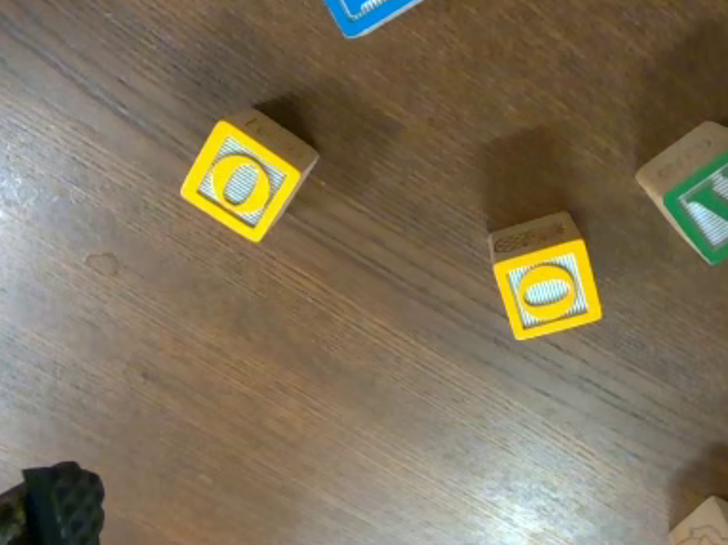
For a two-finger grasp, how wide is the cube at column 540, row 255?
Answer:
3.0cm
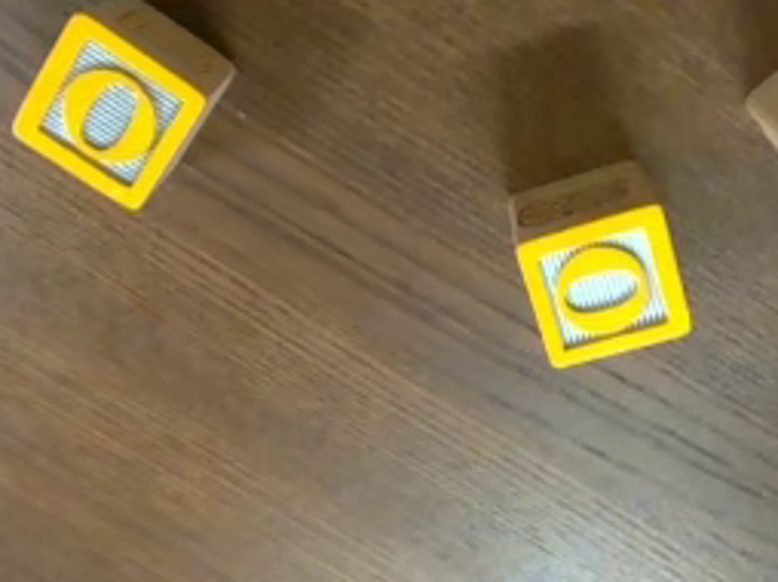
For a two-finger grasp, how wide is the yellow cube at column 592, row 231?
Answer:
3.0cm
